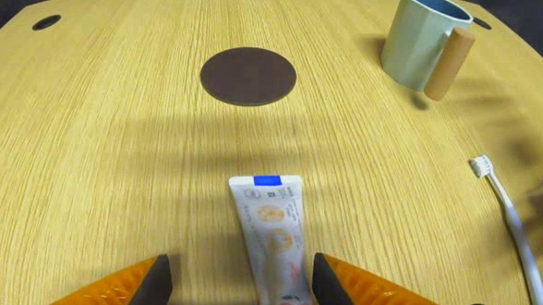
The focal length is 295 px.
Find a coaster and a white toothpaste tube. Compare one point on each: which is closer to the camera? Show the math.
Coaster: at (248, 76), depth ≈ 27.5 cm
White toothpaste tube: at (278, 277), depth ≈ 14.9 cm
Depths: 14.9 < 27.5
Closer to the camera: white toothpaste tube
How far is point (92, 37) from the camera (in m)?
0.332
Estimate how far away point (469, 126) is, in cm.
23.7
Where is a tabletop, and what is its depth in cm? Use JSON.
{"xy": [41, 166], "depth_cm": 20.6}
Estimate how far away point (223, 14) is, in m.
0.359
